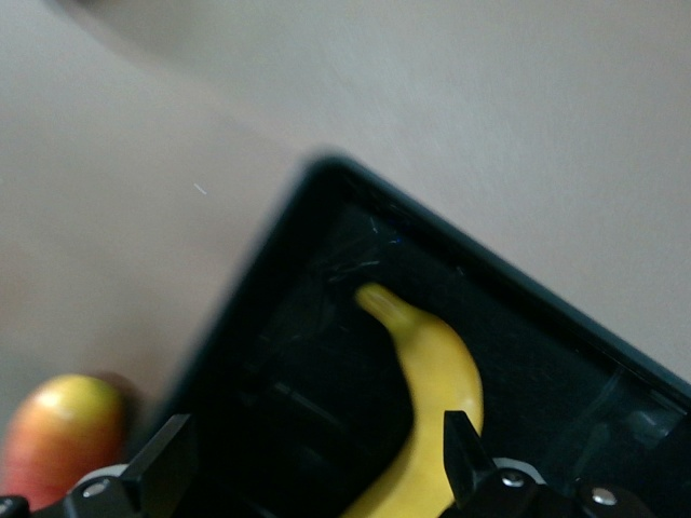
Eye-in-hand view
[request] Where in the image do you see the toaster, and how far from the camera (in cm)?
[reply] I can't tell, because I don't see any toaster.
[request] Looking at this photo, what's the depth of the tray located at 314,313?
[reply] Roughly 25.9 centimeters
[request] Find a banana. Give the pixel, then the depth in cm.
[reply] 437,372, 22.1 centimeters
